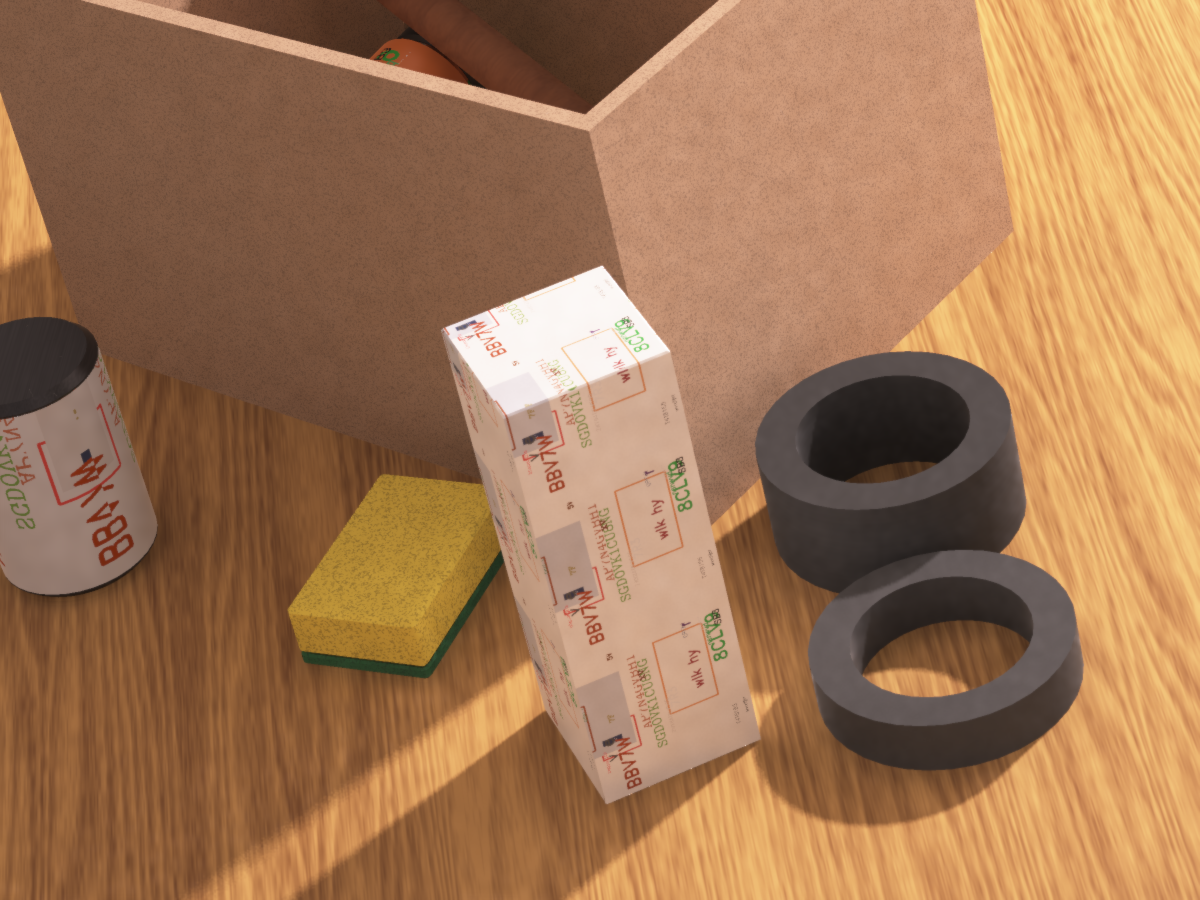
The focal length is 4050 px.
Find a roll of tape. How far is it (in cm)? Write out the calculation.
Location: (954, 717)
Opposite edges: (813, 684), (1078, 636)
Span in pixels = sqrt((1078 - 813)^2 + (684 - 636)^2) = 269 px
True span ≈ 10.9 cm
Distance = focal length * true span / span in pixels = 4050 * 10.9 / 269 = 164.1 cm
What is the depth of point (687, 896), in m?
1.602
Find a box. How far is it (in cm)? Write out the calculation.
Location: (604, 531)
Opposite edges: (541, 290), (674, 775)
Span in pixels = sqrt((674 - 541)^2 + (775 - 290)^2) = 503 px
True span ≈ 21.2 cm
Distance = focal length * true span / span in pixels = 4050 * 21.2 / 503 = 170.7 cm
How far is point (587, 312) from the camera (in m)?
1.582
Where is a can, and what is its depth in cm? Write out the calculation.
Location: (65, 465)
Opposite edges: (78, 594), (79, 324)
Span in pixels = sqrt((79 - 78)^2 + (594 - 324)^2) = 270 px
True span ≈ 12.4 cm
Distance = focal length * true span / span in pixels = 4050 * 12.4 / 270 = 186.0 cm
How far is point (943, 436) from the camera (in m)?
1.780
